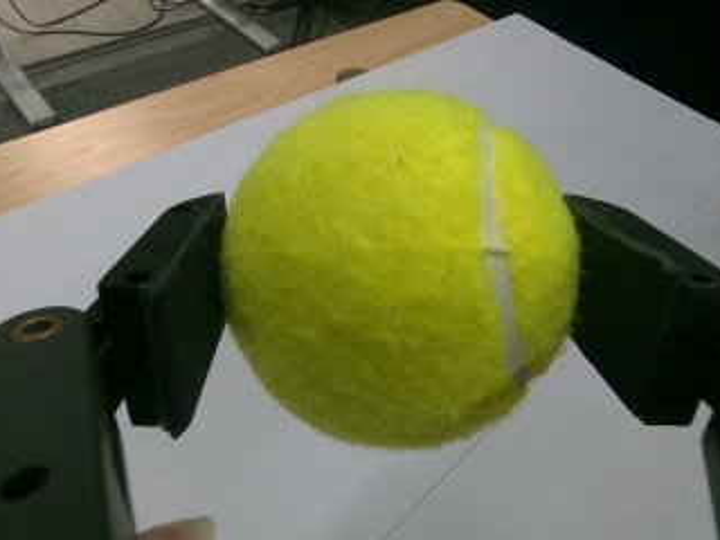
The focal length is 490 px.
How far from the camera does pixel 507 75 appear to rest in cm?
51.0

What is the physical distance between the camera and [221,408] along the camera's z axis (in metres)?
0.26

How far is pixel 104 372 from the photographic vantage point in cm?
7.3

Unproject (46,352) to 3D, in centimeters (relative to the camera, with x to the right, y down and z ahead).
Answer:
(-4.3, 1.1, 6.7)

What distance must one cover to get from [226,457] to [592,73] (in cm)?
53.8

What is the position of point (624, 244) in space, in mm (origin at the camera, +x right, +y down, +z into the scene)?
(46, -5, 85)

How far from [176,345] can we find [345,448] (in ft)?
0.63

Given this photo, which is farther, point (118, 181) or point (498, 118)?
point (498, 118)

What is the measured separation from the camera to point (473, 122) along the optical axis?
0.229 feet

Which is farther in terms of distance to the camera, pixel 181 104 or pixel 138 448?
pixel 181 104

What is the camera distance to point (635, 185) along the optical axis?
0.42 m

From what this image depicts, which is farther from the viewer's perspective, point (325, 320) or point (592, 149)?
point (592, 149)

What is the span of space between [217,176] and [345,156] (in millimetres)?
320

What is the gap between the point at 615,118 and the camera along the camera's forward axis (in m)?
0.48

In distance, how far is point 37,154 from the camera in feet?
1.27

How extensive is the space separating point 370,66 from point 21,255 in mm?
380

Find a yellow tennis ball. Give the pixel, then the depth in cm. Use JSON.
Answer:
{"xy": [401, 271], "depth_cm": 6.1}

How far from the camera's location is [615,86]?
52.5 cm
